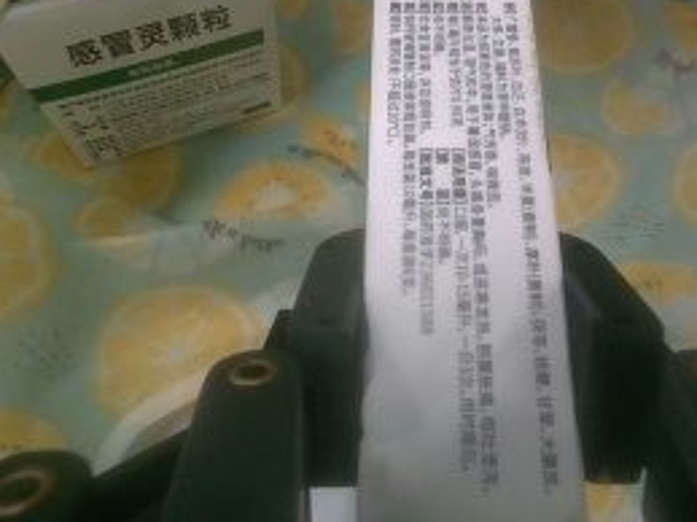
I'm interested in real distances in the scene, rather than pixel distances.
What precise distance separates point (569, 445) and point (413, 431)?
0.018 meters

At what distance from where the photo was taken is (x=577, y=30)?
254mm

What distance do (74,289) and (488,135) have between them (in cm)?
15.3

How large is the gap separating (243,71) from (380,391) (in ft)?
0.514

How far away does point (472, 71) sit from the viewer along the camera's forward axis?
0.087m

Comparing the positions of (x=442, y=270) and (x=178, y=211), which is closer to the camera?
(x=442, y=270)

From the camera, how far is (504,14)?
0.299 feet

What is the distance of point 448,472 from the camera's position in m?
0.067

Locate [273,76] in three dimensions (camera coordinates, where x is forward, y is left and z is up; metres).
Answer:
(0.209, 0.026, 0.066)

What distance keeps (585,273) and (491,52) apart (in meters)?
0.038

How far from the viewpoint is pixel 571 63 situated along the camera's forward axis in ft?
0.813

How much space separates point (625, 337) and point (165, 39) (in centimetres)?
15.6

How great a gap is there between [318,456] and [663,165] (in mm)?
215

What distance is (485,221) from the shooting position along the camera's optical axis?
0.255 feet

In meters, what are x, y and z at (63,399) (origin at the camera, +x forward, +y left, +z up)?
(0.189, 0.088, -0.043)

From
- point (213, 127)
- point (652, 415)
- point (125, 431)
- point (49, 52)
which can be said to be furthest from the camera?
point (213, 127)

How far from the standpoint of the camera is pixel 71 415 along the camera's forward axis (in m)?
0.188

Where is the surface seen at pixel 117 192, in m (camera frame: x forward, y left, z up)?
(0.209, 0.080, 0.024)

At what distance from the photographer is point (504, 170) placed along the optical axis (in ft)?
0.263

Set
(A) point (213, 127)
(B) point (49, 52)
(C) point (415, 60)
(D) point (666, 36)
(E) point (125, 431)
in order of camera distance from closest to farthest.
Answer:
(C) point (415, 60) → (B) point (49, 52) → (E) point (125, 431) → (A) point (213, 127) → (D) point (666, 36)

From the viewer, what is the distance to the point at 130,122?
0.198m

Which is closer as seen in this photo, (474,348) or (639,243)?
(474,348)

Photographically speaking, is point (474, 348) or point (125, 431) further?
point (125, 431)
